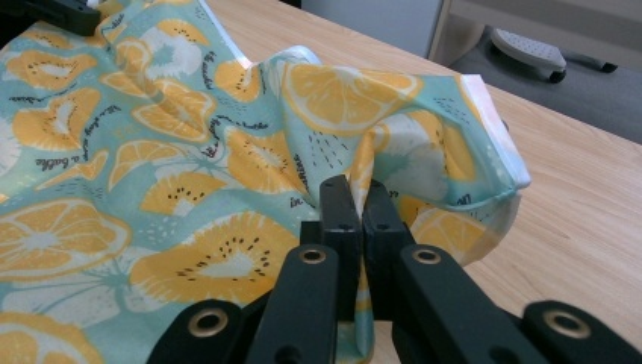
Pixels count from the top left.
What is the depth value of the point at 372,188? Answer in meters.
Around 0.099 meters.
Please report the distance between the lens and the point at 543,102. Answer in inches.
Around 57.2 inches.
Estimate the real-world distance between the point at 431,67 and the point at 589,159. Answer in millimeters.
Around 216 millimeters.
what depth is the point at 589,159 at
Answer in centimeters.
Around 33.1 centimeters.
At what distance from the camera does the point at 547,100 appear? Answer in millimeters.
Around 1459 millimeters.
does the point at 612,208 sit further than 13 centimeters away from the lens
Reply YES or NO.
YES.
